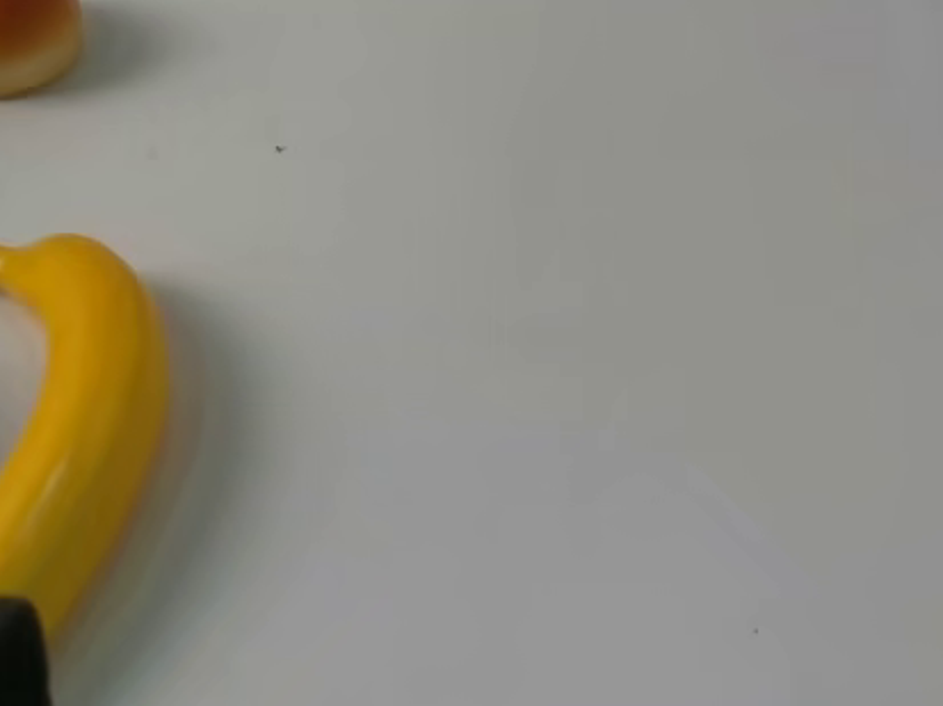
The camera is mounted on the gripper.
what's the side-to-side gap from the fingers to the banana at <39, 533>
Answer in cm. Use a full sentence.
I need to move sideways to line up with the banana at <39, 533>, and the move is 13.4 centimeters to the left.
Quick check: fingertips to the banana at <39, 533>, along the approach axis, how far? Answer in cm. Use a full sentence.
Depth-wise, along the approach, the banana at <39, 533> lies in front of the fingers by 23.4 centimeters.
